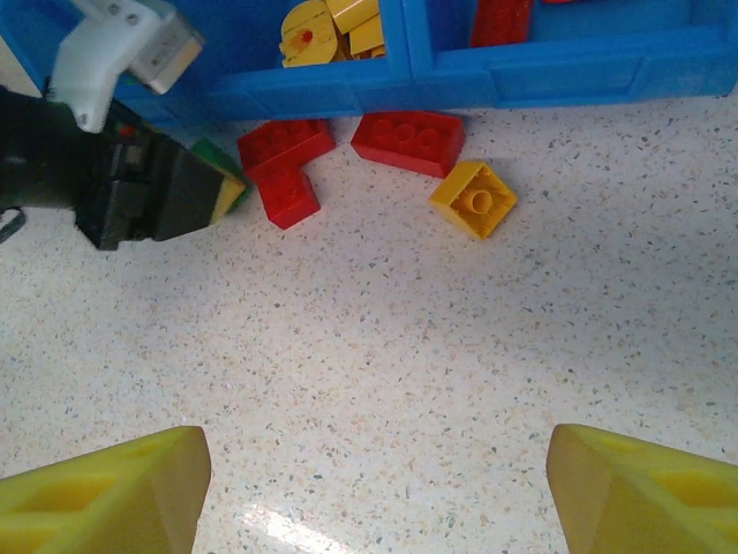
**Question:** Please report the distance between the lens and point (400, 529). A rough figure will do. Reply in plain English.
**Answer:** Its depth is about 239 millimetres.

**Question:** Let me know the depth of point (393, 513). A rough figure will do. Reply in plain English.
**Answer:** About 243 millimetres from the camera.

**Question:** Who's farther from the camera here, point (211, 414) or point (95, 128)? Reply in plain English.
**Answer:** Point (211, 414), by depth.

**Question:** Distance between point (211, 414) and point (466, 172) please
A rough figure will do. Reply in plain English.
**Answer:** I'd say 223 millimetres.

**Question:** Compute the depth of point (466, 172) in camera coordinates. A rough figure will do. Reply in plain English.
**Answer:** Looks like 250 millimetres.

**Question:** How much distance separates the camera from point (98, 420)? A rough figure will do. Reply in plain English.
**Answer:** Looks like 333 millimetres.

